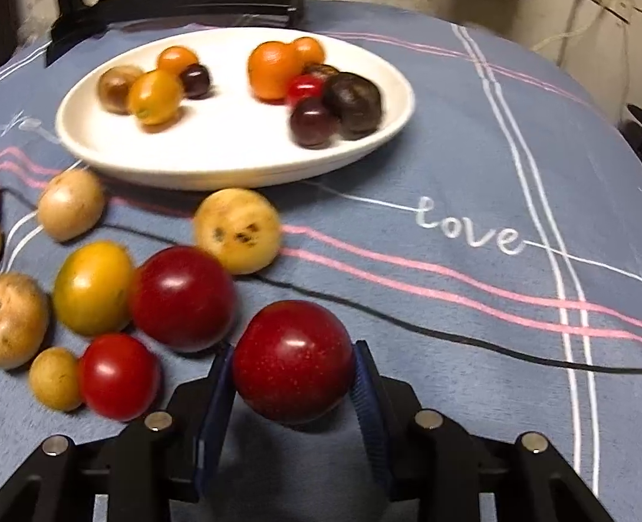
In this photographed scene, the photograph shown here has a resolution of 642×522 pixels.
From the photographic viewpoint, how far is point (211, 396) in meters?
0.085

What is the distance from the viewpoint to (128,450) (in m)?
0.060

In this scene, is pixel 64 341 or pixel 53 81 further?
pixel 53 81

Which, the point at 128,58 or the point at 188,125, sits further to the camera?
the point at 128,58

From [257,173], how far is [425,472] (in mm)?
135

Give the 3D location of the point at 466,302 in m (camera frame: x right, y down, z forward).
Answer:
(0.069, 0.020, 0.161)

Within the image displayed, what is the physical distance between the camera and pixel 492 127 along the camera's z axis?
26.1cm

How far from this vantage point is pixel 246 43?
30.4 centimetres

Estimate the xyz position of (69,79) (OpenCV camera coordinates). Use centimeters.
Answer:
(-26.3, -19.4, 28.1)

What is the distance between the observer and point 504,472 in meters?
0.065

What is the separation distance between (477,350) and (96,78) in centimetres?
32.9

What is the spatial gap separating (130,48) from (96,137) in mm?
218

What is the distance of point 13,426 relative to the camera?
101mm

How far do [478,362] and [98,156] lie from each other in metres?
0.204

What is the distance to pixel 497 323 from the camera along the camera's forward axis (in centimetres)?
15.5

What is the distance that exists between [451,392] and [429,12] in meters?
1.061

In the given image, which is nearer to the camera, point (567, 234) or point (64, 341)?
point (64, 341)

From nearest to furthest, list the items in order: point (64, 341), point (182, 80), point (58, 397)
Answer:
point (58, 397) → point (64, 341) → point (182, 80)

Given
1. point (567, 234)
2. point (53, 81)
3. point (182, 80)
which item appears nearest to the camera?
point (567, 234)

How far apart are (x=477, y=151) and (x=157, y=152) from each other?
220 mm

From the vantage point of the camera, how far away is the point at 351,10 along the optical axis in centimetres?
45.4

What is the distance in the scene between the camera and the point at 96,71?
23.1cm

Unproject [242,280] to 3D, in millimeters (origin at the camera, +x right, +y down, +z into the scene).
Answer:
(-35, 9, 161)
